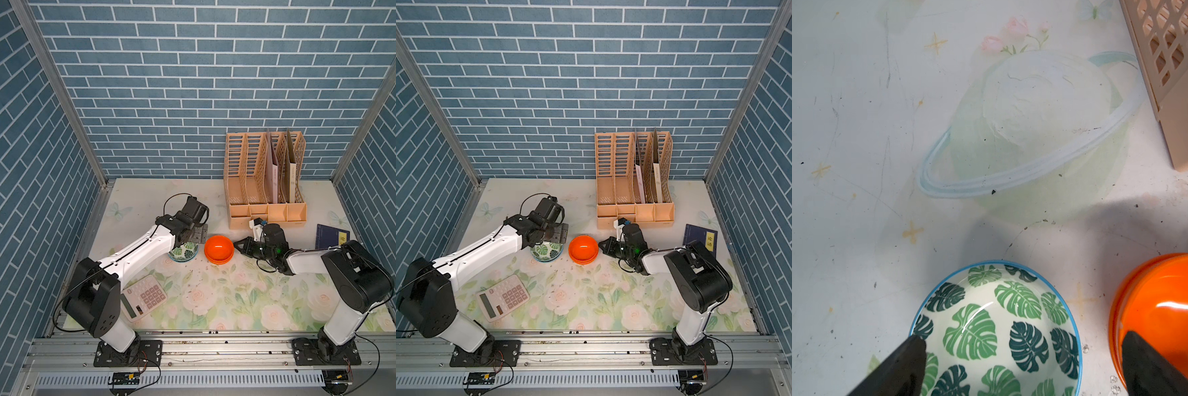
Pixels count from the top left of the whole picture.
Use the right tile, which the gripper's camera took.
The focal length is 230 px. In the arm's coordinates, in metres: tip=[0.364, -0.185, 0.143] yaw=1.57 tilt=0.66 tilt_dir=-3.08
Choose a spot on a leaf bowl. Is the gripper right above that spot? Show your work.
Leaf bowl: pixel (996, 327)
Spot straight below the gripper: (1029, 293)
Error right in the picture ≈ -0.029 m
Error up in the picture ≈ -0.030 m
Picture right, in the arm's axes = (cos(yaw), sin(yaw)) = (cos(1.57), sin(1.57)) = (0.001, 1.000)
Picture up, in the arm's axes = (-sin(yaw), cos(yaw)) = (-1.000, 0.001)
Move = error right * picture right + error up * picture up = -0.029 * (0.001, 1.000) + (-0.030) * (-1.000, 0.001) = (0.030, -0.029) m
Target = tip + move = (0.364, -0.185) + (0.030, -0.029) = (0.394, -0.214) m
Length of the move = sqrt(0.030^2 + (-0.029)^2) = 0.042 m
Lined up (within 0.02 m)? 0.042 >= 0.02, so no
